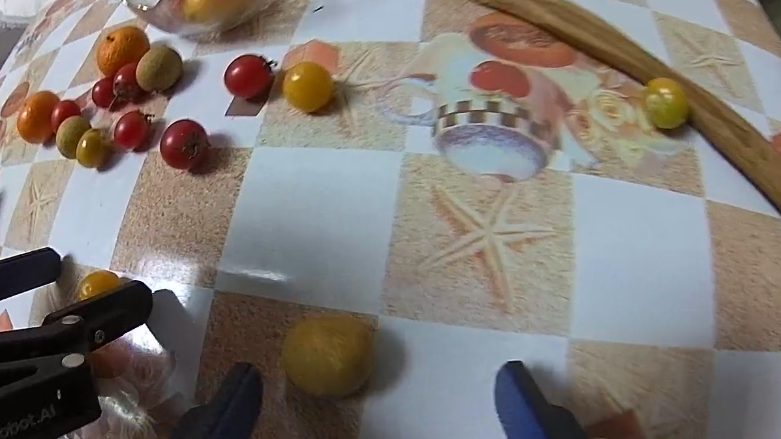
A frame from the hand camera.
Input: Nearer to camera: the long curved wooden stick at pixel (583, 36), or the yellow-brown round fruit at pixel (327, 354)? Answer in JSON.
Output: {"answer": "yellow-brown round fruit"}
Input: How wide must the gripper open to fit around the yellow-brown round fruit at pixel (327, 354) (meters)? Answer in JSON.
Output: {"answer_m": 0.029}
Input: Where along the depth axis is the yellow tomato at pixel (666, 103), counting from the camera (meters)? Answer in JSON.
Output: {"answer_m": 0.123}
